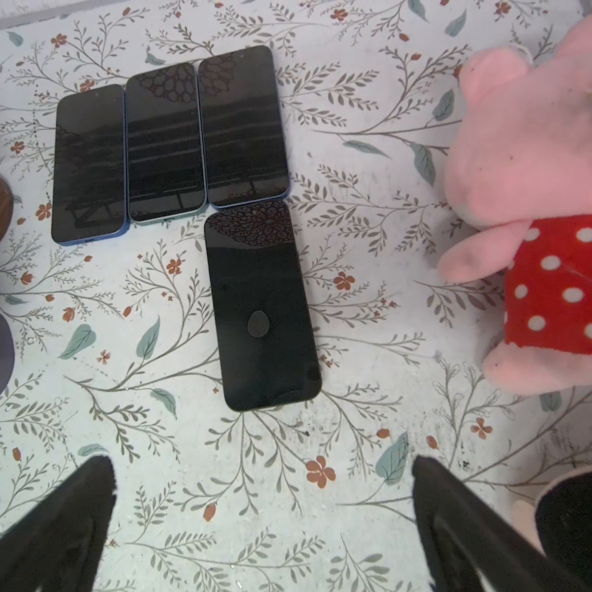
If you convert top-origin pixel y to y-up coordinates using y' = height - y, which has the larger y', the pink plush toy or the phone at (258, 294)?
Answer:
the pink plush toy
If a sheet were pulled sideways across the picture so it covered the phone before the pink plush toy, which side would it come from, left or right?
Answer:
left
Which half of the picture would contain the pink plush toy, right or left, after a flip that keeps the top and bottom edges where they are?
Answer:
left
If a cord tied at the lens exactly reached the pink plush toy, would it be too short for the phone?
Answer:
yes
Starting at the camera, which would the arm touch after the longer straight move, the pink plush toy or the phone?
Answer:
the phone
